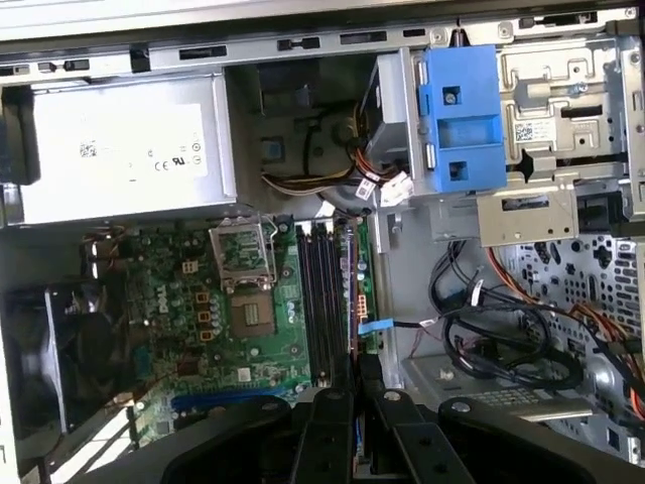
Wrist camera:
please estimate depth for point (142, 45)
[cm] It's 22.3 cm away.
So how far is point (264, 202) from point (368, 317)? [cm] The distance is about 14.7 cm.
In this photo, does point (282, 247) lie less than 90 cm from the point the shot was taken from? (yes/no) yes
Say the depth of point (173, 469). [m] Roughly 0.079 m.
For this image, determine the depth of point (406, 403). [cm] 11.2 cm.
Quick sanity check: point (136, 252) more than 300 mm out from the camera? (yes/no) yes
